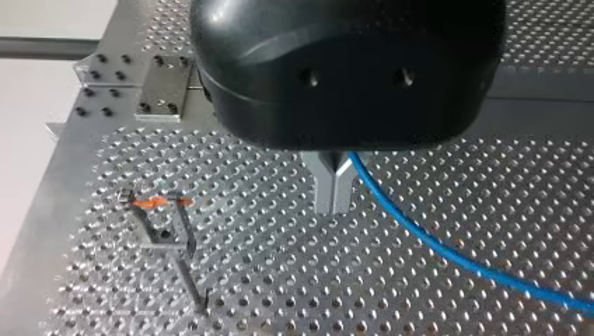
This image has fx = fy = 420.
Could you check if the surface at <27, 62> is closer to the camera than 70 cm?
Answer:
Yes.
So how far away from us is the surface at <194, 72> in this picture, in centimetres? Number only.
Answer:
52.6
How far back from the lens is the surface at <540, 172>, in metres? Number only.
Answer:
0.459
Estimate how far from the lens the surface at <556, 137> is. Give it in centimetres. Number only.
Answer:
48.9
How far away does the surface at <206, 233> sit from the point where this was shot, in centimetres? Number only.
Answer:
40.2
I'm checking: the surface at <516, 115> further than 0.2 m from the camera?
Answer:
Yes.
